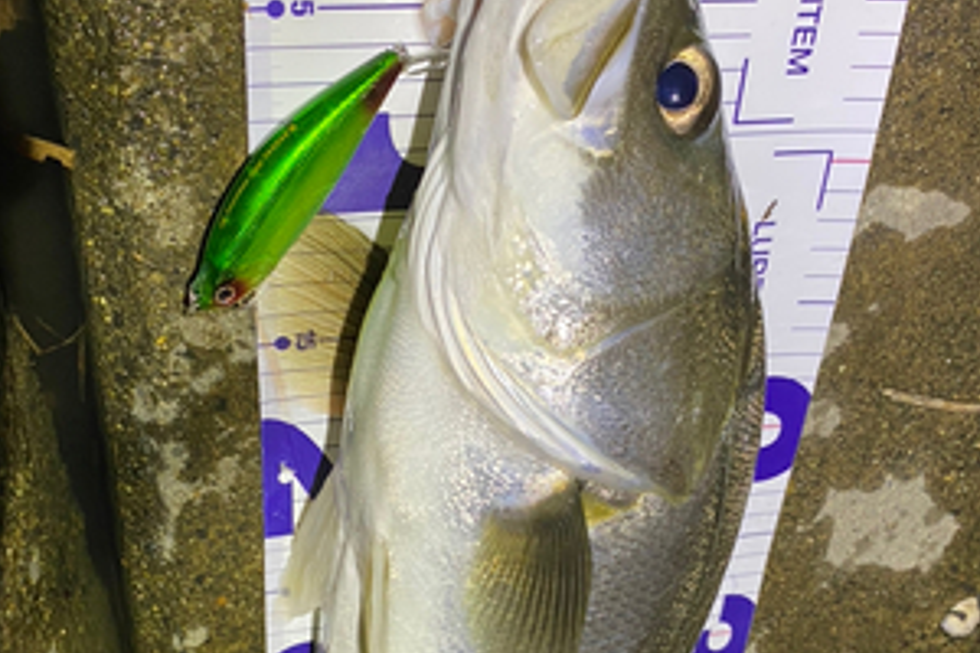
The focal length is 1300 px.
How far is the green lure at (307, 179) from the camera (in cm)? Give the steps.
Opposite edges: (384, 50), (201, 311)
Physical size ≈ 10.8 cm
Size in the image = sqrt((384 - 201)^2 + (311 - 50)^2) = 319 px
Depth = focal length * physical size / size in the image = 1300 * 10.8 / 319 = 44.0 cm
